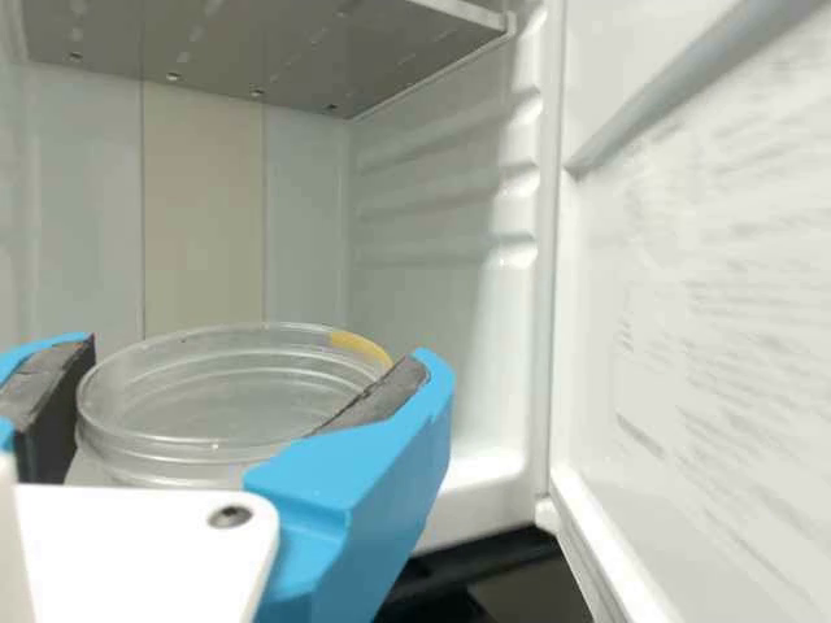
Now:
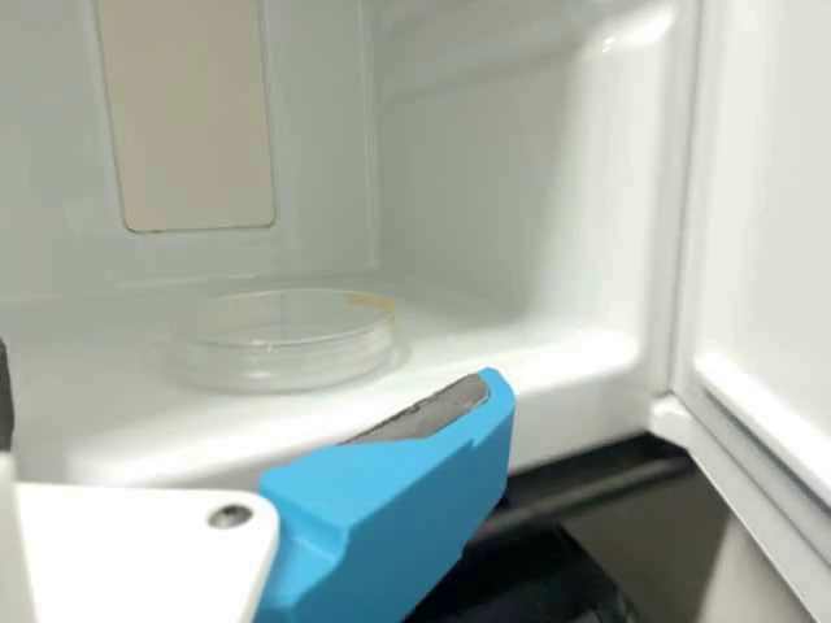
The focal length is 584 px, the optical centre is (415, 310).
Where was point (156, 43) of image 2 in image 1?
[190, 227]
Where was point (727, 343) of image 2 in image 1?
[577, 460]
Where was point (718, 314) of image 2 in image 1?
[572, 440]
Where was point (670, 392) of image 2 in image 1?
[547, 494]
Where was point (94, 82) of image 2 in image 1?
[141, 254]
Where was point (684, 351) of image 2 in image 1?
[555, 465]
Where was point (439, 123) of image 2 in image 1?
[396, 290]
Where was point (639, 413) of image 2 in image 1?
[527, 509]
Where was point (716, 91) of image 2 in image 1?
[564, 298]
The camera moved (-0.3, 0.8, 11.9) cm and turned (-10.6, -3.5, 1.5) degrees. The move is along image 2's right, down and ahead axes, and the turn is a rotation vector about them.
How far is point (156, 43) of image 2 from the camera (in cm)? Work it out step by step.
Same point in image 1: (190, 227)
Lens distortion: small
Without the rotation = (190, 227) rotated by (10.6, 3.5, -1.5) degrees = (218, 121)
Shift in y = 121 − 43 = 78 px
Pixels from centre = 121 − 310 = -189 px
Depth = (focal length × move down − pixels from centre × move ahead) ÷ shift = (584 × 0.8 − (-189) × 11.9) ÷ 78 = (467.2 − (-2249.1)) ÷ 78 = 2716.3 ÷ 78 = 34.8 cm
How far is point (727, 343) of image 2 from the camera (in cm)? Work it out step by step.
Same point in image 1: (577, 460)
Lens distortion: small
Without the rotation = (577, 460) rotated by (10.6, 3.5, -1.5) degrees = (613, 346)
Shift in x = 613 − 727 = -114 px
Pixels from centre = 613 − 415 = 198 px
Depth = (focal length × move right − pixels from centre × move ahead) ÷ shift = (584 × (-0.3) − 198 × 11.9) ÷ (-114) = (-175.2 − 2356.2) ÷ (-114) = -2531.4 ÷ (-114) = 22.2 cm
